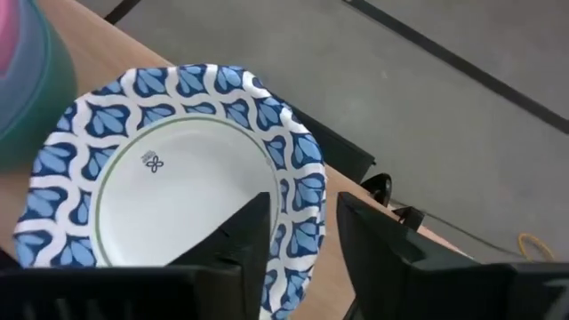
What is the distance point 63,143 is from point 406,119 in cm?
136.5

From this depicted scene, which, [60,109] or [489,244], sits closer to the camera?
[60,109]

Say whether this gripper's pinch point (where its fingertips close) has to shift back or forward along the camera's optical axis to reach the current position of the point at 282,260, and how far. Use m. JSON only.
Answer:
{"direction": "forward", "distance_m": 0.061}

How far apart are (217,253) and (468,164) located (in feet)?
4.93

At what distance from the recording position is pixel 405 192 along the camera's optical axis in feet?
4.11

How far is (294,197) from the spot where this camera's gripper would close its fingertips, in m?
0.07

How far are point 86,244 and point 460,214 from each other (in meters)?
1.39

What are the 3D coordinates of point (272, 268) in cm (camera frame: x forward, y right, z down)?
(17.1, -0.7, 6.3)

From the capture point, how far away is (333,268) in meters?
0.23

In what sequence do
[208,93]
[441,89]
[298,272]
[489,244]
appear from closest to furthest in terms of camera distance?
[298,272] < [208,93] < [489,244] < [441,89]

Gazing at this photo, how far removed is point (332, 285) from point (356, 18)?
1.51 metres

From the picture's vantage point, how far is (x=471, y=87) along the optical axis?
1399mm

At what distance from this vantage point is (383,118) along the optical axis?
1330mm

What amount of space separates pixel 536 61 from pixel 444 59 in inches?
19.18

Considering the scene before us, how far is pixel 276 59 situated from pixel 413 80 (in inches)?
26.34

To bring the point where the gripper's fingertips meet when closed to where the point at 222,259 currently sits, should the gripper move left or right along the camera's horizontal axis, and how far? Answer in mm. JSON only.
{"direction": "left", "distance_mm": 23}

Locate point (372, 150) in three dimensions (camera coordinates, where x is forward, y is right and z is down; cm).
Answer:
(129.0, 39.5, -4.8)

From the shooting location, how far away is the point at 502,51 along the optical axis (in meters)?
1.46

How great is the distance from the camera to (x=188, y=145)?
0.721ft

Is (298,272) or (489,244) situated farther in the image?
(489,244)

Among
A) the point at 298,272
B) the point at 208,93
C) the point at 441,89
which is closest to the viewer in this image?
the point at 298,272

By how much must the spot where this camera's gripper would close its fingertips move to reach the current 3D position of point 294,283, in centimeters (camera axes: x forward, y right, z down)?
(5.6, -0.5, 5.1)

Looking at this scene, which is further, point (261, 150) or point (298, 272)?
point (261, 150)

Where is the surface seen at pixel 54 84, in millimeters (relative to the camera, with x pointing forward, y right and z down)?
(199, -159, -53)

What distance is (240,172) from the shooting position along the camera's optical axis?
8.43 inches

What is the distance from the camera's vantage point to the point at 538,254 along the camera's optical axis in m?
1.20

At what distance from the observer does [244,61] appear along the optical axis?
1.35 m
